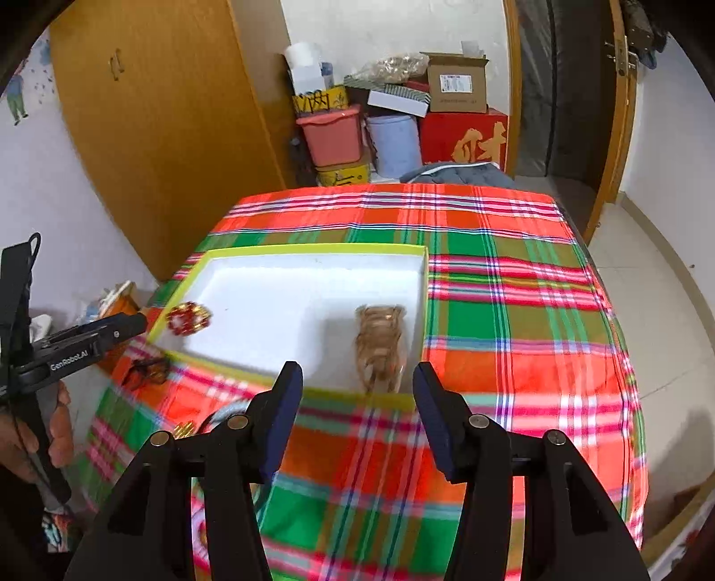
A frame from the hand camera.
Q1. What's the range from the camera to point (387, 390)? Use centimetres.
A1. 16.6 cm

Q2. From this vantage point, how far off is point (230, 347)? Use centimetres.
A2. 25.4 cm

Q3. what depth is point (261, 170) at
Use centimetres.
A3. 71.7 cm

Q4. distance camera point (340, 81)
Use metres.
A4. 0.776 m

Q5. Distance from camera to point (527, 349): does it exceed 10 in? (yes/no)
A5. no

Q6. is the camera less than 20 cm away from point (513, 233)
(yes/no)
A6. no

